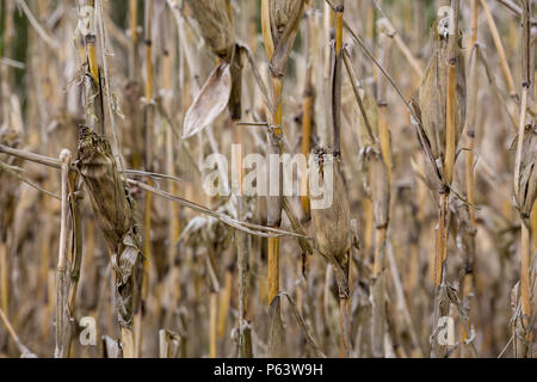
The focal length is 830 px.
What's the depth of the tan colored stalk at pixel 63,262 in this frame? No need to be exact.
Roughly 103cm.
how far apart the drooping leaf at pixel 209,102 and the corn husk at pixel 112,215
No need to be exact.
Roughly 20cm.
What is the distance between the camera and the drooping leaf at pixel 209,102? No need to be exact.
Roughly 110cm.
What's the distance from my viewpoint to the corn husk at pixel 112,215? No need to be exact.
Roughly 102cm.
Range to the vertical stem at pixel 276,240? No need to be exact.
Roughly 112cm.
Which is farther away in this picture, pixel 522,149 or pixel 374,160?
Pixel 374,160.
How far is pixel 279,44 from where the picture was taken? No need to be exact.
Roughly 106cm.
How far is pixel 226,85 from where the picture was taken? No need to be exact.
Roughly 110cm.
